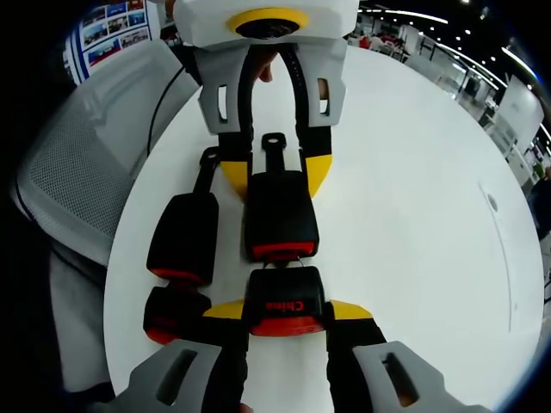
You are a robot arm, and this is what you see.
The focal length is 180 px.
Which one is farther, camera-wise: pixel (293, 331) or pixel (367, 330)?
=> Pixel (293, 331)
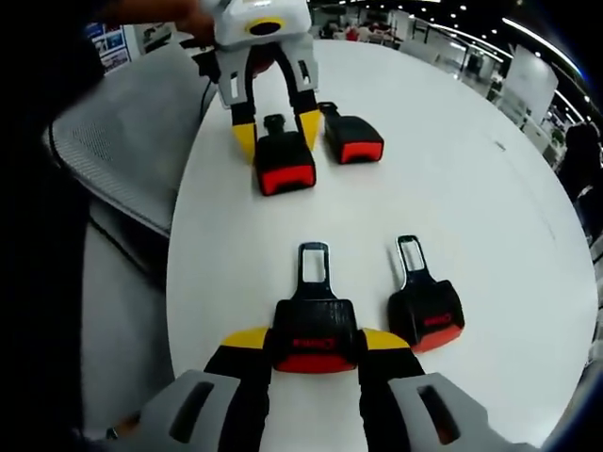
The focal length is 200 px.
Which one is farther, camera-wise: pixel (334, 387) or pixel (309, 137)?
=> Pixel (309, 137)
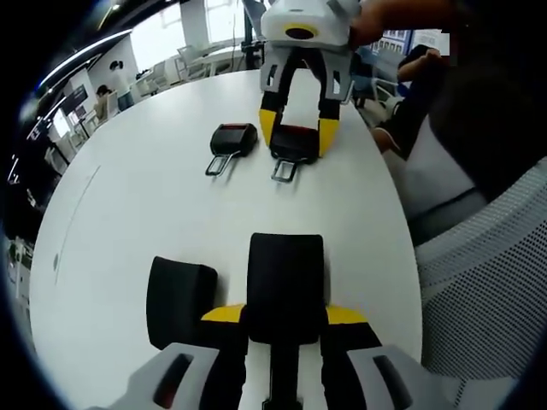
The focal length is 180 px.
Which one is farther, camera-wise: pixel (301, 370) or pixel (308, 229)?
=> Pixel (308, 229)
